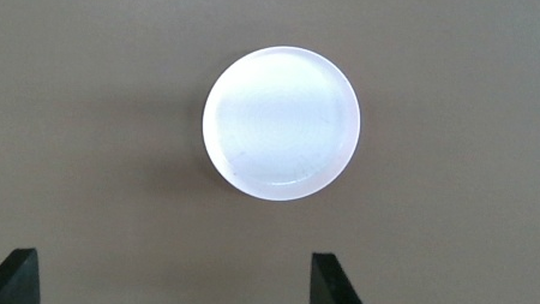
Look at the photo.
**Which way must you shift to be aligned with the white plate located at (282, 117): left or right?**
right

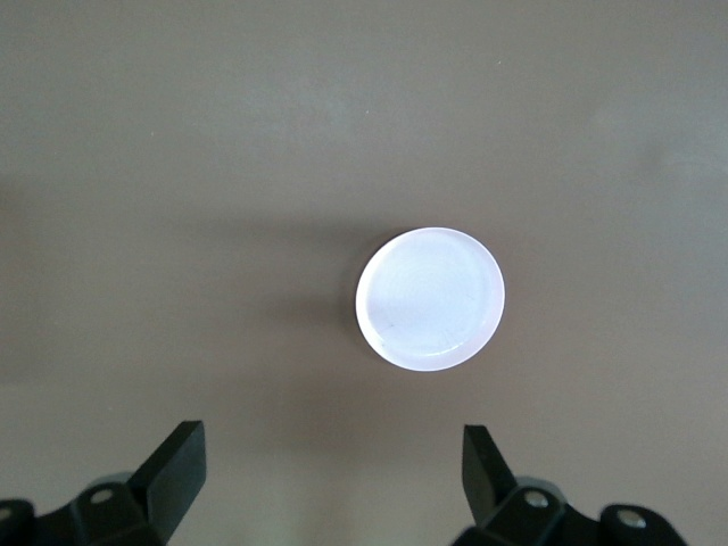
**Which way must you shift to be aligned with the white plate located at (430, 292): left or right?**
right

